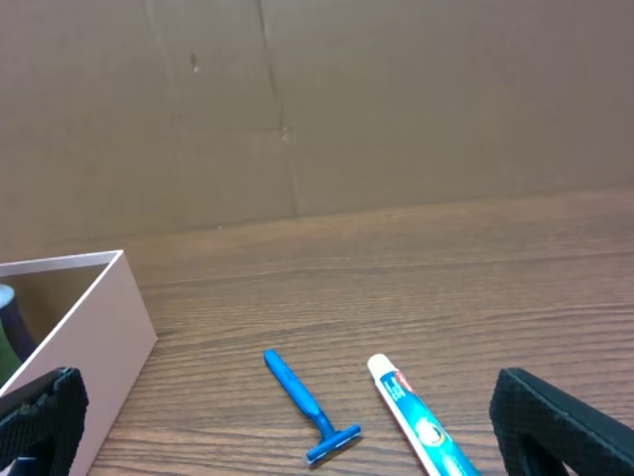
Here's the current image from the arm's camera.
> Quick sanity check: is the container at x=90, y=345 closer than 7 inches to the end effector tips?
no
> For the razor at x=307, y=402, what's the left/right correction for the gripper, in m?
0.016 metres right
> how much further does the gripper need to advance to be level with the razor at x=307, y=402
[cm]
15.7 centimetres
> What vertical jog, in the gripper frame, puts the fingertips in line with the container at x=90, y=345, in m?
0.135 metres down
